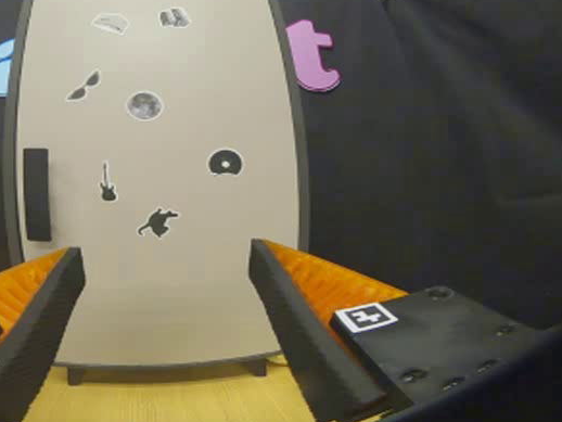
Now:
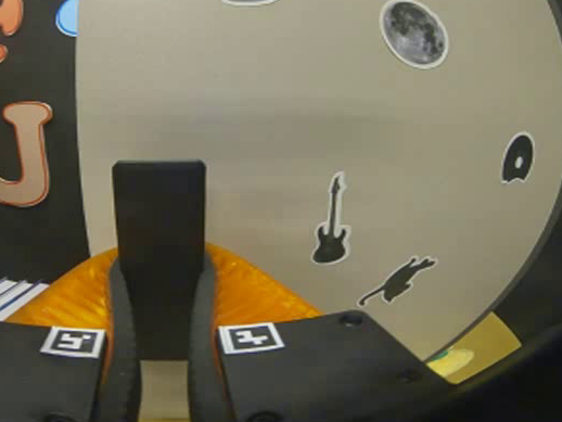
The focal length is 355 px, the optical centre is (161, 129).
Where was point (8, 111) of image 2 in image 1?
out of view
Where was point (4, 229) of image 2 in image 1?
out of view
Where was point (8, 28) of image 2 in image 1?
out of view
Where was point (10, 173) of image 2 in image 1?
out of view
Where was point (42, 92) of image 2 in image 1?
out of view
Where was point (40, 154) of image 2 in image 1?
out of view
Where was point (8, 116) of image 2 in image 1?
out of view
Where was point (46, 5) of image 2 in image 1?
out of view
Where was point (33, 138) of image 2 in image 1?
out of view
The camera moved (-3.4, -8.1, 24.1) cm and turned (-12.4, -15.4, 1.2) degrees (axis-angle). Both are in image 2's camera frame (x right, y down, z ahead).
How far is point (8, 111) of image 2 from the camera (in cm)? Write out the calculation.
Match in image 1: out of view, so can't triangulate
Depth ≈ 77.0 cm
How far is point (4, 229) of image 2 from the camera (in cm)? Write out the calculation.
Match in image 1: out of view, so can't triangulate
Depth ≈ 80.5 cm
